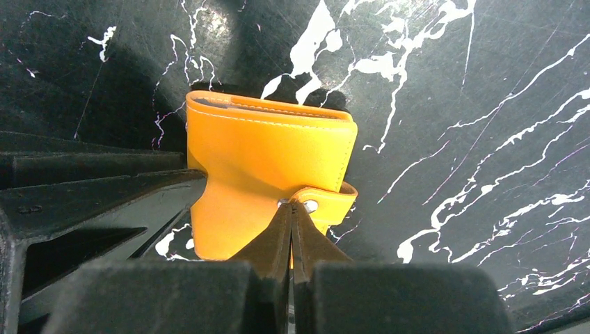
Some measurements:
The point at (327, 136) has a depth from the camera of 0.131 m.
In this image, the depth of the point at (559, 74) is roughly 0.140 m.
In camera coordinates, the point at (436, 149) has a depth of 0.164 m.
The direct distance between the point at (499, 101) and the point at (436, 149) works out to 0.037 m.
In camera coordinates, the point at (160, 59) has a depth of 0.125 m.
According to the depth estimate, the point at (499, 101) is 0.148 m from the camera.
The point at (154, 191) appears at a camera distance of 0.116 m.
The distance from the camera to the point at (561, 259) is 0.242 m.
